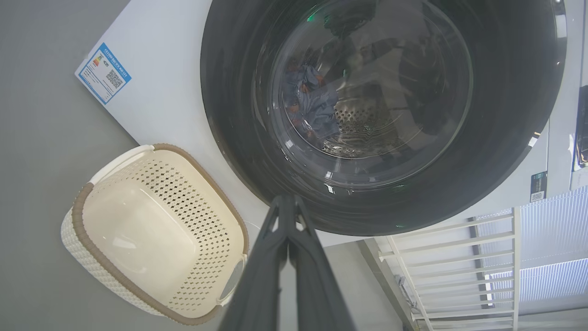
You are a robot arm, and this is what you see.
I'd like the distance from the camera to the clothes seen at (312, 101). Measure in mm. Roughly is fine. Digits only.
432

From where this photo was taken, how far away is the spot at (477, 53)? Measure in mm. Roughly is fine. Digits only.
259

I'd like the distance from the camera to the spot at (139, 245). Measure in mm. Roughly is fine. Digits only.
423

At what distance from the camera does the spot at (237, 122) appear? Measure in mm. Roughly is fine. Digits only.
354

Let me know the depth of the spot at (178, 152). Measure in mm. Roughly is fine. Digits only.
420

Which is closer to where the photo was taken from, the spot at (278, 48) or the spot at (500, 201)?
spot at (278, 48)

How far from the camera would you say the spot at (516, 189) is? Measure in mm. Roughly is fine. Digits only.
356

